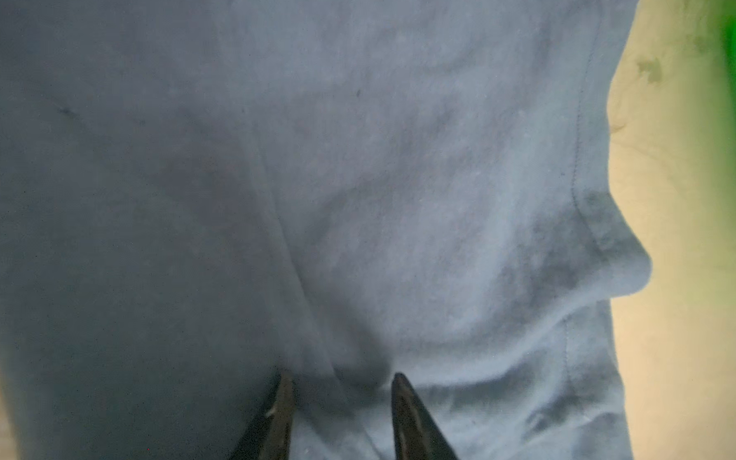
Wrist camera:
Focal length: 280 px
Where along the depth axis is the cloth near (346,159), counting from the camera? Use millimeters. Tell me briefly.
It's 96 mm away.
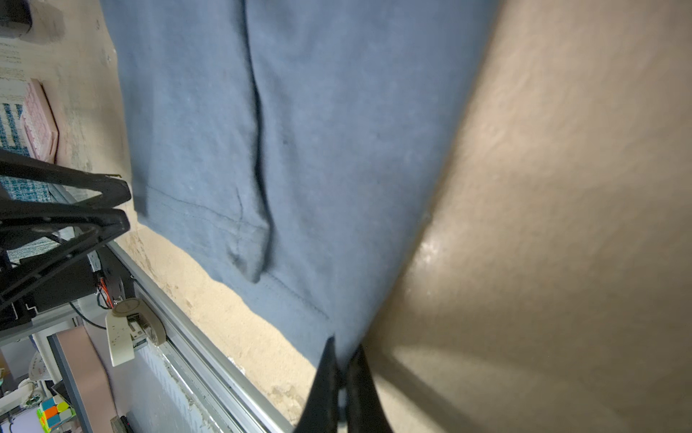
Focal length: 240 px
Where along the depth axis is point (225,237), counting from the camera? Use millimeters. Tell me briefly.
It's 122 mm away.
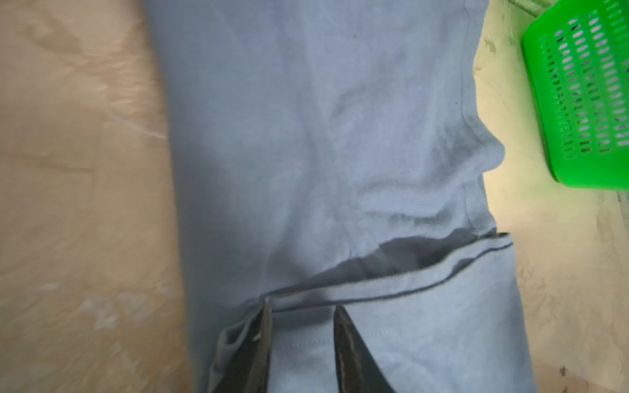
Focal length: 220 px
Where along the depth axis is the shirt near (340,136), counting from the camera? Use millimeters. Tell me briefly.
It's 115 mm away.
